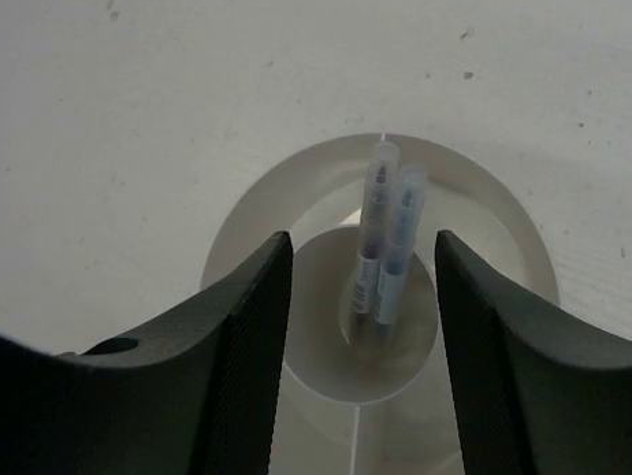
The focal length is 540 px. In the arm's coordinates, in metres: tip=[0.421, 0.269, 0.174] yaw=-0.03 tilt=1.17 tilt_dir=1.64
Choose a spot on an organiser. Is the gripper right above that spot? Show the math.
Organiser: at (502, 208)
Going straight down, the gripper lands at: (387, 250)
Error right in the image ≈ 0.039 m
Error up in the image ≈ 0.020 m
Image right, in the arm's axes = (cos(yaw), sin(yaw)) = (cos(-0.03), sin(-0.03)) = (1.000, -0.030)
Image up, in the arm's axes = (-sin(yaw), cos(yaw)) = (0.030, 1.000)
Move = error right * image right + error up * image up = 0.039 * (1.000, -0.030) + 0.020 * (0.030, 1.000) = (0.040, 0.019) m
Target = tip + move = (0.421, 0.269) + (0.040, 0.019) = (0.461, 0.288) m
Length of the move = sqrt(0.040^2 + 0.019^2) = 0.044 m
Lined up (within 0.02 m)? 0.044 >= 0.02, so no
